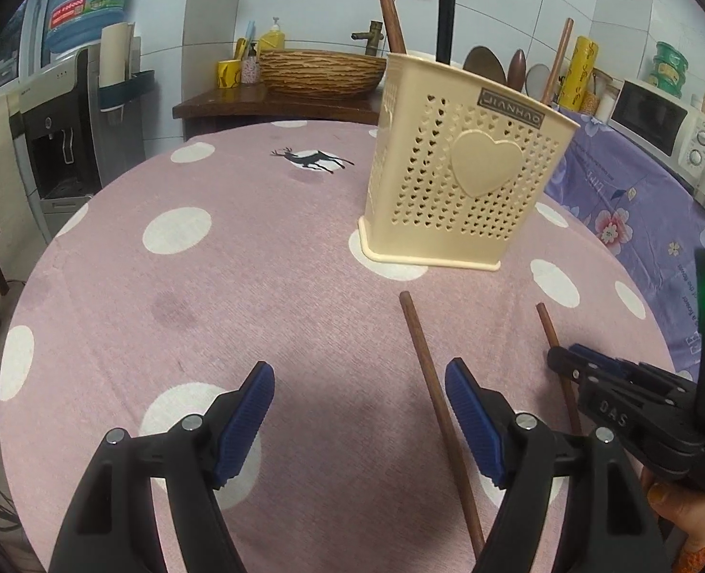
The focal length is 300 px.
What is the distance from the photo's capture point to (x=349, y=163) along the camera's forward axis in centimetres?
36.4

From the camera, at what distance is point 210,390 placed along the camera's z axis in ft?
0.458

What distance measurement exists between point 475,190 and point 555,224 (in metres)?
0.284

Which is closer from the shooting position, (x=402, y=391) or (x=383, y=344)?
(x=402, y=391)

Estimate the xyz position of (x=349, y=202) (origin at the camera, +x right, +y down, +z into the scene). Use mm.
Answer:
(-3, -85, 291)

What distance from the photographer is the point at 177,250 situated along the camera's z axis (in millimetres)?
209

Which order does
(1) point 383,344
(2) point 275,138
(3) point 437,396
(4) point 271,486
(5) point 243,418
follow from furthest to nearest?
(2) point 275,138
(1) point 383,344
(3) point 437,396
(4) point 271,486
(5) point 243,418

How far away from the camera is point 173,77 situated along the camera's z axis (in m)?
0.566

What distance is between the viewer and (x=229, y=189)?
0.280 meters

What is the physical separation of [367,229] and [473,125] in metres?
0.120

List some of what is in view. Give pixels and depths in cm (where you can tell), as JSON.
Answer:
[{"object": "woven basket", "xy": [322, 73], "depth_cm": 59.6}, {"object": "dark wooden stand", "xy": [273, 103], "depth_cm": 61.8}, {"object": "water cooler bottle", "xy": [89, 6]}, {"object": "white microwave", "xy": [666, 119]}]

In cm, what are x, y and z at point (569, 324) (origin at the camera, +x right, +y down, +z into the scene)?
(20.1, 3.5, 21.6)

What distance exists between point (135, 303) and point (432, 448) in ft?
0.696

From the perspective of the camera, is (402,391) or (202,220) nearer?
(402,391)

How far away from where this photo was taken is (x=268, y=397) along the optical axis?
10.6cm

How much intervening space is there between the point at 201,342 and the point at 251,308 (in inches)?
1.59

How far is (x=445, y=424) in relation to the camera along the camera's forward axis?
145 mm

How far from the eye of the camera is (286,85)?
635 mm
